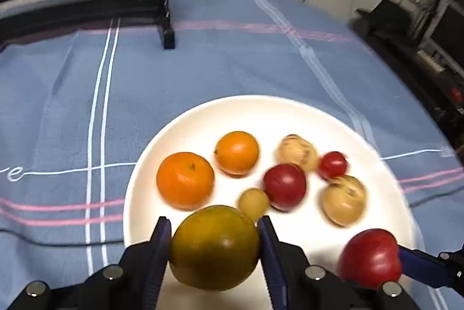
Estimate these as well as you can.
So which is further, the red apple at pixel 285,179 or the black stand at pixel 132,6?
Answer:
The black stand is the farther one.
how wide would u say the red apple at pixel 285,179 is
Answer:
3.4 cm wide.
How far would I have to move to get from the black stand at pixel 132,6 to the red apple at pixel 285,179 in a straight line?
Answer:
Around 35.2 cm.
